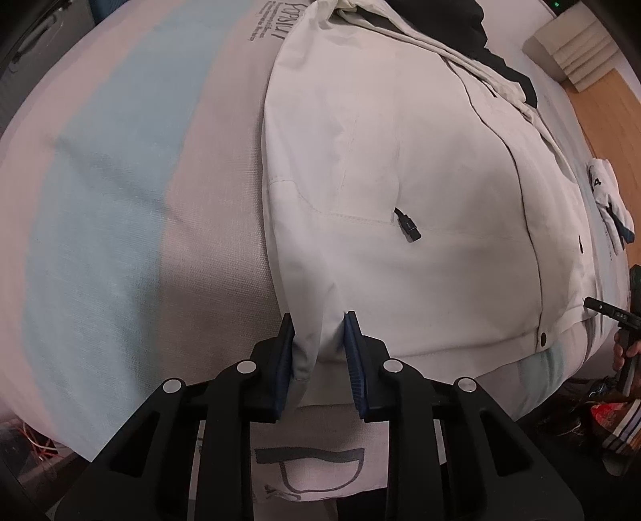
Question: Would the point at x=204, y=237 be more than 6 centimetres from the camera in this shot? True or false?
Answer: true

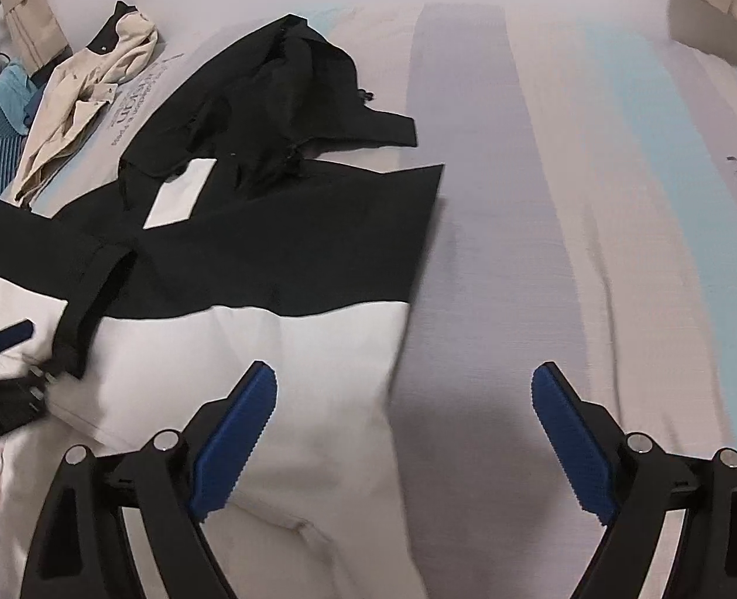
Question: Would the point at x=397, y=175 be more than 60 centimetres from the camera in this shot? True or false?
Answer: false

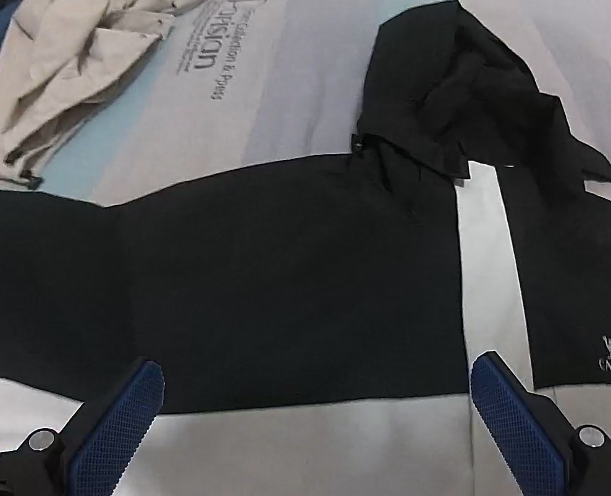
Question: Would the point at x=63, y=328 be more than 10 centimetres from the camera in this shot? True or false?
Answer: true

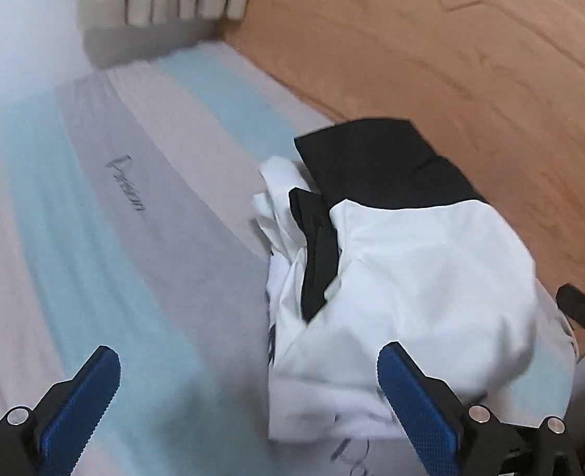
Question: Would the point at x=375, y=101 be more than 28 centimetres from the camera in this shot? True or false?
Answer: true

